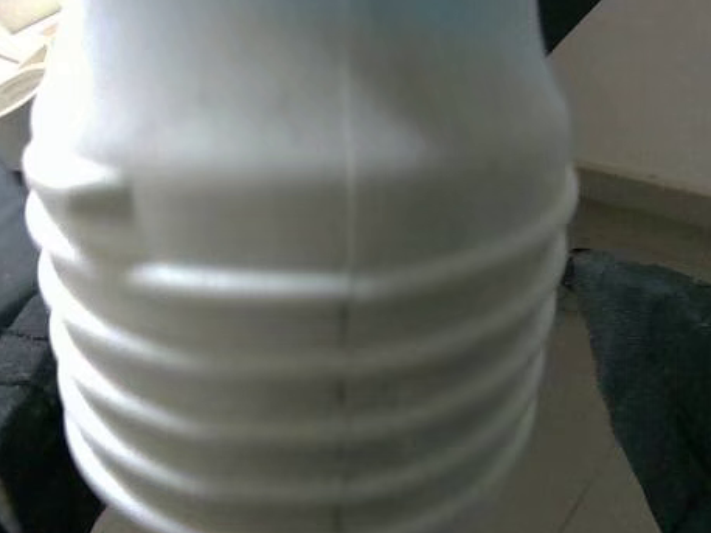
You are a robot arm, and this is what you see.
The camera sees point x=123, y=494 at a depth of 0.065 m.
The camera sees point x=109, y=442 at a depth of 0.063 m.
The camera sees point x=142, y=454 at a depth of 0.063 m.
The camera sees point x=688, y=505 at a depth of 0.076 m.
